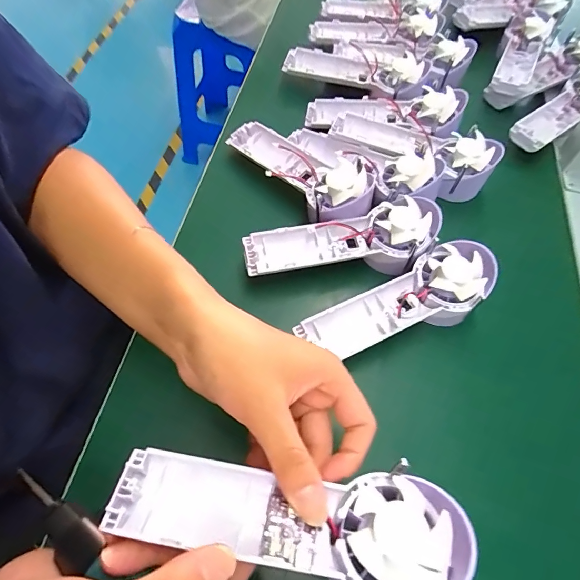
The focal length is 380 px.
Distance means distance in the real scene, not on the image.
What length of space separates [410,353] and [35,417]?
47.7cm

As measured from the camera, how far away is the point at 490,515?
0.471 meters

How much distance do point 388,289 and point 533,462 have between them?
32.2 centimetres

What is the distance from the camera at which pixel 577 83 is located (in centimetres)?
49.0

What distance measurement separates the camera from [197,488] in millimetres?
208

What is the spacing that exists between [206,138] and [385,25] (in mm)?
959

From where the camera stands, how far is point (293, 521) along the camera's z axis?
196mm

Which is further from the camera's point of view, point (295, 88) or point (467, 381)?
point (295, 88)

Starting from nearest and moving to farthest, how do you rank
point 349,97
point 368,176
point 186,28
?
point 368,176, point 349,97, point 186,28

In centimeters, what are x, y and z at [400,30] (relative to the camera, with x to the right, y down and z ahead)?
(15.0, -34.8, 52.9)

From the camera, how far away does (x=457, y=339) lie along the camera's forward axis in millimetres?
540

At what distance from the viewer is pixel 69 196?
0.297m

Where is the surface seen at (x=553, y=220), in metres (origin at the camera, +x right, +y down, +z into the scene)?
(0.319, -0.082, 0.461)

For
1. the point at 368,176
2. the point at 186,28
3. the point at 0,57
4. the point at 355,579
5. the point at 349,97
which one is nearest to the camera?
the point at 355,579

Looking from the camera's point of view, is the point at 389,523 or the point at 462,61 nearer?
the point at 389,523

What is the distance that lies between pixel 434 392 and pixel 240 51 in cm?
104.1

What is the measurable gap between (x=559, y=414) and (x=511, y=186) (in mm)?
279

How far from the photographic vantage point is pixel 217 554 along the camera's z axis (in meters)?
0.174

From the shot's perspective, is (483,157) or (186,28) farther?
(186,28)

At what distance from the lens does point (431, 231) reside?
36.8 cm

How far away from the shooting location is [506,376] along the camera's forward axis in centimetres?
49.2

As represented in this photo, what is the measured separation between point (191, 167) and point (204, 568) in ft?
4.788

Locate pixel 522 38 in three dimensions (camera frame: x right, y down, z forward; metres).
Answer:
(0.316, -0.339, 0.527)
